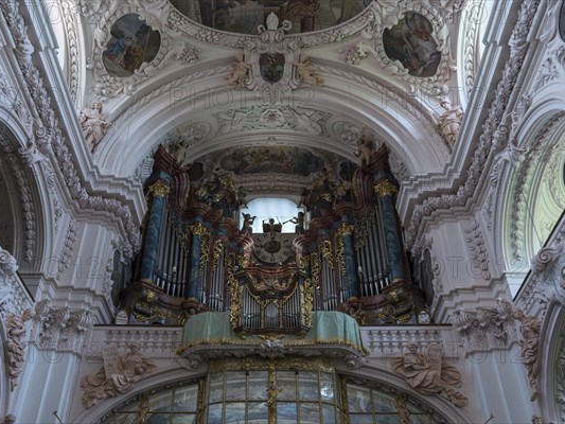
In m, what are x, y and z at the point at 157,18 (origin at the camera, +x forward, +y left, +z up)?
(13.32, 2.79, 4.31)

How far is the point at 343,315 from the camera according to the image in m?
10.1

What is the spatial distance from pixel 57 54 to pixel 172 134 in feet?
13.6

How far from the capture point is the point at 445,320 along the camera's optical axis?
10.7m

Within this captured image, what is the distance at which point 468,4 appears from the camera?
12144 millimetres

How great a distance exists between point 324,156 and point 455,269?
690 cm

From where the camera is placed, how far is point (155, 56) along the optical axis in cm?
1362

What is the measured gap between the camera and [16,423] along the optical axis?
8770mm

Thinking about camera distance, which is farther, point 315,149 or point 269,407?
point 315,149

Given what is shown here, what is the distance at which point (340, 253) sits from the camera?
14.1 m

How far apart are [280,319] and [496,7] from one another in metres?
6.02

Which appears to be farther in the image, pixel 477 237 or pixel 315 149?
pixel 315 149

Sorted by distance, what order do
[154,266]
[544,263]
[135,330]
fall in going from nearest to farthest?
[544,263] → [135,330] → [154,266]

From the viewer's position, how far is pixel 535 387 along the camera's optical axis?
29.0 feet

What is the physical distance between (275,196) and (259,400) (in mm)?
8895

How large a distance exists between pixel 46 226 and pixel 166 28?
5.53 meters

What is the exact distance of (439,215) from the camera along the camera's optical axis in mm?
11688

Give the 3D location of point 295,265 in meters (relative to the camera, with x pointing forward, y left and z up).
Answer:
(14.64, -0.31, -1.31)

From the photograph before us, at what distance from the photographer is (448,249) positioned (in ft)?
36.9

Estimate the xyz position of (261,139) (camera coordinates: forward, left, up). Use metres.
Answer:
(15.74, 0.56, 1.91)

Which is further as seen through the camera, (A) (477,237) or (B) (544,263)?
(A) (477,237)

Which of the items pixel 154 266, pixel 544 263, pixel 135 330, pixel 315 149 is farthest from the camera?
pixel 315 149

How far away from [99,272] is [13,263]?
2.54 metres
